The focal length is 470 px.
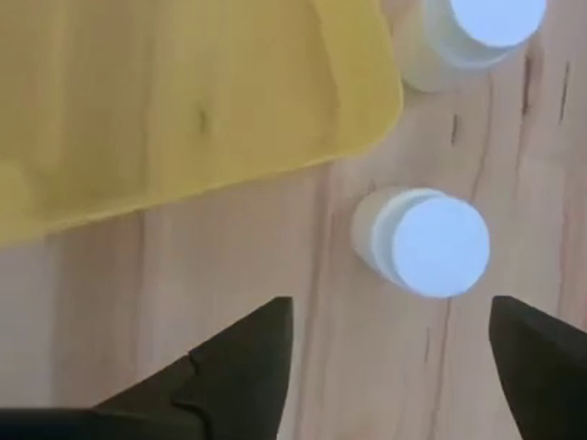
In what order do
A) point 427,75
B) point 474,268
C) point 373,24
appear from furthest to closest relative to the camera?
1. point 373,24
2. point 427,75
3. point 474,268

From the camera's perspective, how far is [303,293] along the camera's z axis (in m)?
0.224

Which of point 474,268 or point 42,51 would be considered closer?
point 474,268

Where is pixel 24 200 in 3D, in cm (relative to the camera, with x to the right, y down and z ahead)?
(-11.3, -0.8, 21.5)

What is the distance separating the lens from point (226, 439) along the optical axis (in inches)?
2.58

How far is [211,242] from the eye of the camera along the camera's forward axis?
0.721ft

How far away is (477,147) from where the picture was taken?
0.222 m

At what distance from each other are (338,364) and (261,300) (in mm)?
49

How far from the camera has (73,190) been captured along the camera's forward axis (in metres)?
0.215

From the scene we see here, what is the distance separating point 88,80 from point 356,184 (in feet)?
0.407

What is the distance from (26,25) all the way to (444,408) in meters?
0.258

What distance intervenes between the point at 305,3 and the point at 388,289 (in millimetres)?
137

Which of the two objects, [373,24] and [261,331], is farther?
[373,24]

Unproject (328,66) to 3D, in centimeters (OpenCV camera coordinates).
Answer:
(1.7, -7.0, 21.7)

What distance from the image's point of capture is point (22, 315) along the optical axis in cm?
21.8

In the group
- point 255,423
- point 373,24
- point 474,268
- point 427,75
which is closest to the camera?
point 255,423

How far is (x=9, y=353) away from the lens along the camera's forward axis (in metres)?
0.219

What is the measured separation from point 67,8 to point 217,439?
0.207m

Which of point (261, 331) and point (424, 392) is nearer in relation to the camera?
point (261, 331)

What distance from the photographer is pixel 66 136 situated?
0.214 metres

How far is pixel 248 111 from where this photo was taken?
0.710ft

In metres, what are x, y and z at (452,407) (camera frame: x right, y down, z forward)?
(0.082, 0.096, 0.231)

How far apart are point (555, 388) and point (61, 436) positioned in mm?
71
